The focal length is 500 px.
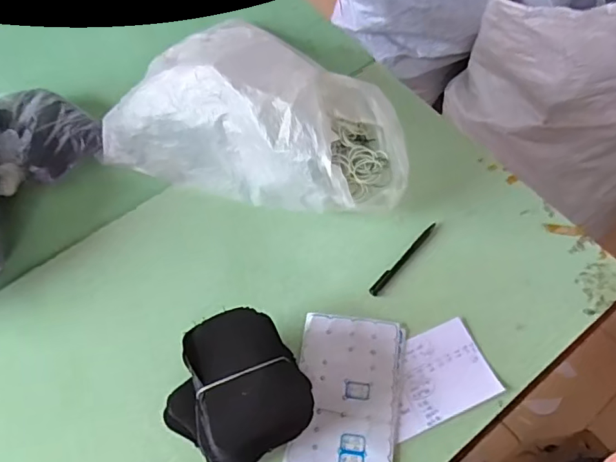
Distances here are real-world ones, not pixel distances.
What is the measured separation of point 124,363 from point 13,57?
53.5 cm

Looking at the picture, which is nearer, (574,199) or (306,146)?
(306,146)

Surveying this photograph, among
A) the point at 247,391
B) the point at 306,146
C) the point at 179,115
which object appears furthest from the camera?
the point at 179,115

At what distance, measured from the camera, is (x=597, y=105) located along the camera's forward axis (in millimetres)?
1169

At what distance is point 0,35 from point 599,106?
3.996 feet

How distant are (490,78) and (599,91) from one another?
339 millimetres

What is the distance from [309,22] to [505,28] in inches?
22.14

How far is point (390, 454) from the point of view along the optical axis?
1.878 ft

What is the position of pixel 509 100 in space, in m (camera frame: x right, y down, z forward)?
(0.534, -0.347, 1.340)

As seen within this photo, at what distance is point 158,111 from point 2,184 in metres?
0.249

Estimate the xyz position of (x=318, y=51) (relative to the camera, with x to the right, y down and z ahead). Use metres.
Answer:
(0.019, -0.315, 0.888)

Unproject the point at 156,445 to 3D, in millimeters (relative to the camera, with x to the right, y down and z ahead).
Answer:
(-173, 246, 578)

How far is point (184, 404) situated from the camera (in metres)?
0.575

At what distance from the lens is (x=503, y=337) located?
0.639m

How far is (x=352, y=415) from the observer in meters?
0.592

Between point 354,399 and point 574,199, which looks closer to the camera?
point 354,399

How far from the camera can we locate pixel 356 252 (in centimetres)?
70.7

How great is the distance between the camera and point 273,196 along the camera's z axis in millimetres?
663

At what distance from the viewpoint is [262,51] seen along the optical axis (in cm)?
70.3

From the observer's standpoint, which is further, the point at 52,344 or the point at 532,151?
the point at 532,151

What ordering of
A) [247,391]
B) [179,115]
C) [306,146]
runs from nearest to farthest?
[247,391] → [306,146] → [179,115]

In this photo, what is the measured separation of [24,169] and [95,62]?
22.3 cm

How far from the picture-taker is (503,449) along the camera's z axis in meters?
1.233
